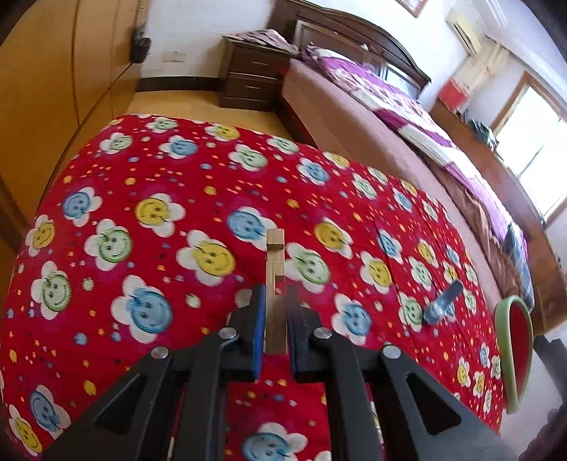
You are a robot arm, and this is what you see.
1. Is point (368, 303) farther from the camera than point (91, 252)?
Options: Yes | No
Yes
2. Can you estimate how far point (342, 323) is from point (368, 303)?
3.4 cm
3. Work out how far point (327, 324) is from point (208, 111).
Options: 94.6 cm | 58.4 cm | 153.1 cm
153.1 cm
4. Could you check if point (154, 169) is closer to the camera than 8.8 cm?
Options: Yes | No
No
5. Find the distance between point (342, 323) and the camera.
Options: 14.9 cm | 70.7 cm | 32.4 cm
14.9 cm
